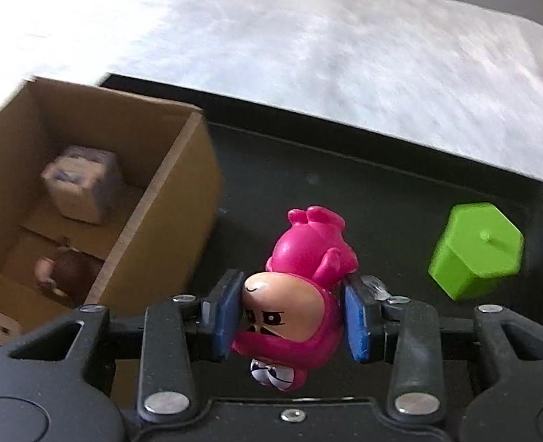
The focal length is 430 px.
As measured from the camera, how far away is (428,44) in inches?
19.19

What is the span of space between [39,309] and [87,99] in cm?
15.0

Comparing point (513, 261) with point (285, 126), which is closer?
point (513, 261)

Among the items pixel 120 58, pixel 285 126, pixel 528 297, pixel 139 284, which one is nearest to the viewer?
pixel 139 284

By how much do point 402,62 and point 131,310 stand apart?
416mm

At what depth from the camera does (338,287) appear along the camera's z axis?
0.433 feet

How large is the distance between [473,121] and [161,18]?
42.9 cm

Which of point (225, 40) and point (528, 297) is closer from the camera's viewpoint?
point (528, 297)

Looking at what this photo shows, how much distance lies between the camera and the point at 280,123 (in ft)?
1.157

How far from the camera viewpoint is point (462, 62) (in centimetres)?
46.5

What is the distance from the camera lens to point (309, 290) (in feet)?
0.406

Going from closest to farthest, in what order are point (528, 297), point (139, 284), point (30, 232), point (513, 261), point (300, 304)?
point (300, 304)
point (139, 284)
point (513, 261)
point (528, 297)
point (30, 232)

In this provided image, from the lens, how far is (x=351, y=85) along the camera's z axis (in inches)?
17.31

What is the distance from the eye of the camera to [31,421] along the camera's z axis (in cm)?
5.1

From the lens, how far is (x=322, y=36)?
50.2 cm

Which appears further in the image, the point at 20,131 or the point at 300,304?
the point at 20,131

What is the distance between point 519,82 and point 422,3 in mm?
212

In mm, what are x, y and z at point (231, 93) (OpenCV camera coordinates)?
(-42, -132, 427)

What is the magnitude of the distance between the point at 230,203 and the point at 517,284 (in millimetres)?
232

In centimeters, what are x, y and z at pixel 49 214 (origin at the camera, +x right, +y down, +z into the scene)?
(-17.7, -0.1, 30.8)

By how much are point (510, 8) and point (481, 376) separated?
171.2 centimetres

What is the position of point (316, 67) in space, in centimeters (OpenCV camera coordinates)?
(5.1, -17.4, 45.9)

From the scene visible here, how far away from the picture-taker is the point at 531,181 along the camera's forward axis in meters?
0.299
